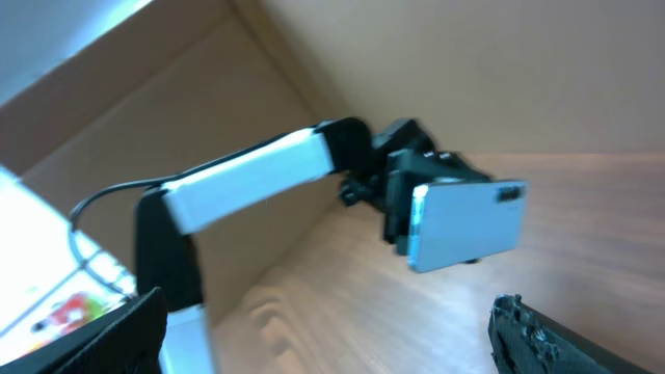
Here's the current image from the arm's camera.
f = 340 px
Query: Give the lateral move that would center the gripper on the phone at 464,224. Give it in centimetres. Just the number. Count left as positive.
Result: -11.1
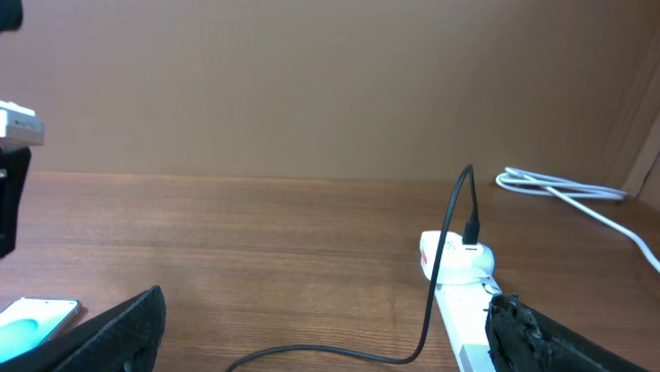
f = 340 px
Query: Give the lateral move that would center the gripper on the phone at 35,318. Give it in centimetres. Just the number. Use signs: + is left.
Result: 27.8
